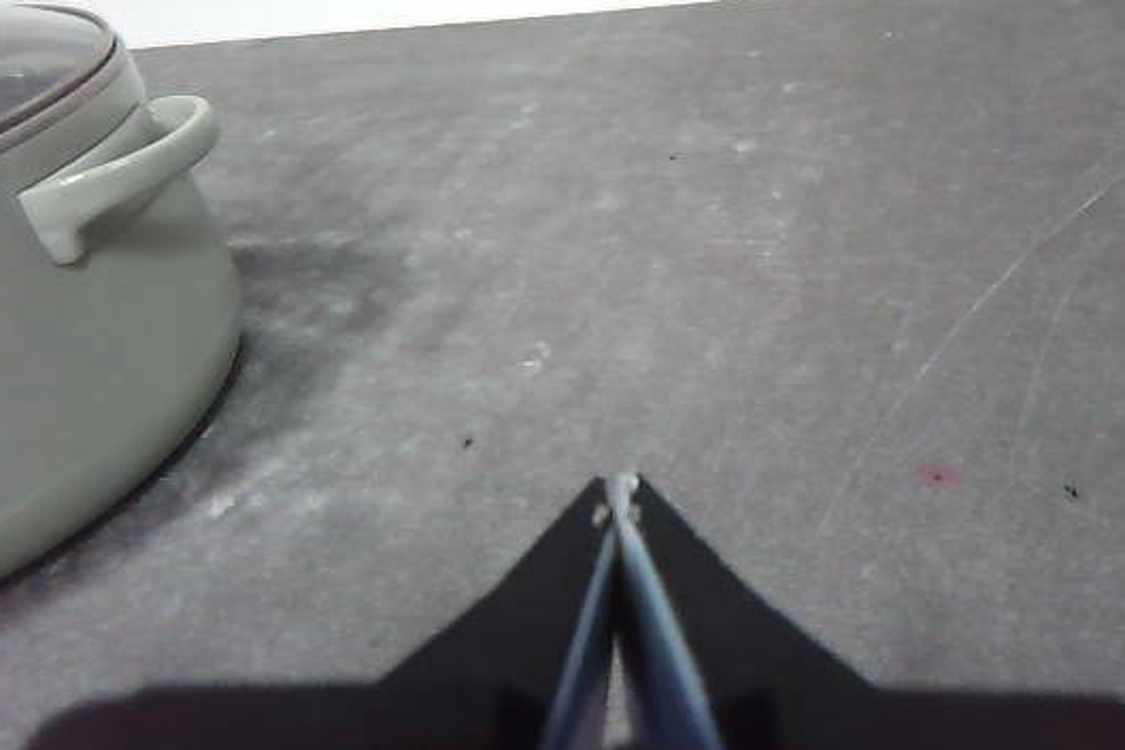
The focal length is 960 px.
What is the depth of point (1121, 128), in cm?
46.3
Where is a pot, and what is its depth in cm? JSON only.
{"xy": [49, 362], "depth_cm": 28.7}
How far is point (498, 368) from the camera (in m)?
0.38
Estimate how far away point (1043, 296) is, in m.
0.36
